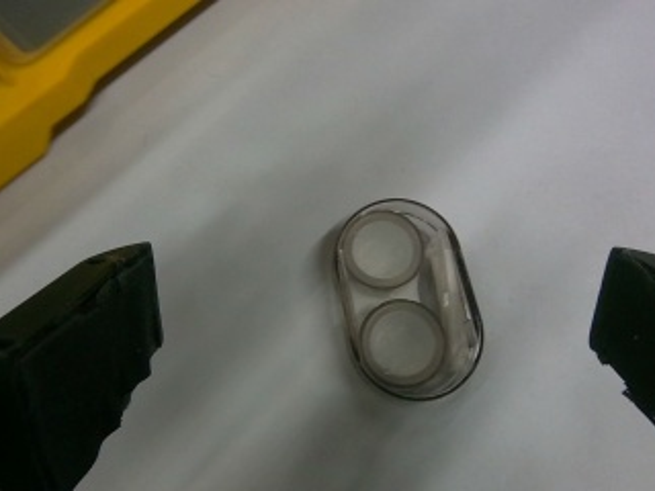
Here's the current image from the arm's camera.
what is distance of pixel [496, 328] to the camera
(Unit: centimetres) Round it. Tell me briefly.
Relative to the camera, pixel [496, 328] sits at a depth of 15 cm.
please estimate depth for pixel [606, 379]
(Unit: centimetres) Round it. Tell me briefly.
The z-distance from the camera to pixel [606, 379] is 14 cm.
From the camera's viewpoint, is pixel [326, 324] closer in than pixel [344, 93]? Return a boolean.
true
distance from camera to pixel [232, 213] in centimetres? Round it. Tell me briefly.
Pixel [232, 213] lies at roughly 17 cm from the camera.
is pixel [297, 189] closer than 8 cm to the camera
Return a boolean.
false
Give me the direct distance from pixel [232, 213] to pixel [326, 324]. (Unit: centimetres) Round it. Tell me briefly.
Going straight from pixel [232, 213] to pixel [326, 324] covers 5 cm.
